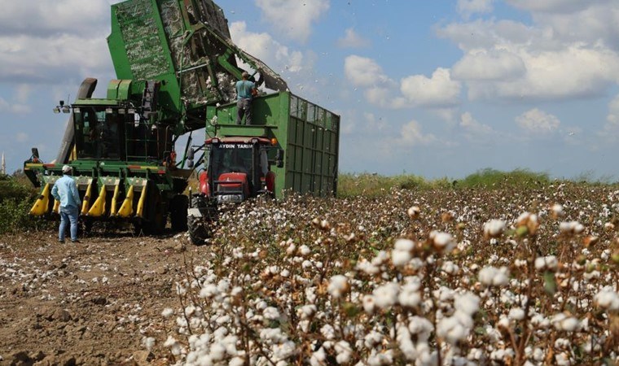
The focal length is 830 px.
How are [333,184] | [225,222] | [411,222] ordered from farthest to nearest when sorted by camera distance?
1. [333,184]
2. [225,222]
3. [411,222]

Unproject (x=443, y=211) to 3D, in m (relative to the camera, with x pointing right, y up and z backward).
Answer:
(1.33, -0.28, -8.18)

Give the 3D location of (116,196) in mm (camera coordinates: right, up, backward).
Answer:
(-3713, -259, -15914)

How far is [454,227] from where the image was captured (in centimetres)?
660

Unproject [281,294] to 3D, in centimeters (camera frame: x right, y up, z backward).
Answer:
(-14, -56, -414)

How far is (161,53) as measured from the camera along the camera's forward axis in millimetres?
18188

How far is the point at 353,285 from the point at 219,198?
10228 millimetres

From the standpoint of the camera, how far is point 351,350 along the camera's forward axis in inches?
116

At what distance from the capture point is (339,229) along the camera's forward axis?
15.1 feet

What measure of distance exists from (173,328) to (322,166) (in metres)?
14.2

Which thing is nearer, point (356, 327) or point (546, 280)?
point (546, 280)

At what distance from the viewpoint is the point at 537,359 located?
2.97 m

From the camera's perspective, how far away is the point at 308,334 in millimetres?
3238

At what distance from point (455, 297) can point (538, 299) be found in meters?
1.49

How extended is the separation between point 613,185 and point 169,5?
37.4 feet

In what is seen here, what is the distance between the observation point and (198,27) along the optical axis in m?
17.9

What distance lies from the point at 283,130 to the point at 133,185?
318 cm

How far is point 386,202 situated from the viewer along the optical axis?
9.45 m

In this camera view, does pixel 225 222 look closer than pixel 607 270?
No

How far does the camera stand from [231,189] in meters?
14.1

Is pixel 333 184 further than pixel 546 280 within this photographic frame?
Yes

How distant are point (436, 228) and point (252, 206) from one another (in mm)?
4832

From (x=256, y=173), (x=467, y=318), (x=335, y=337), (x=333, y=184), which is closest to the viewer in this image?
(x=467, y=318)
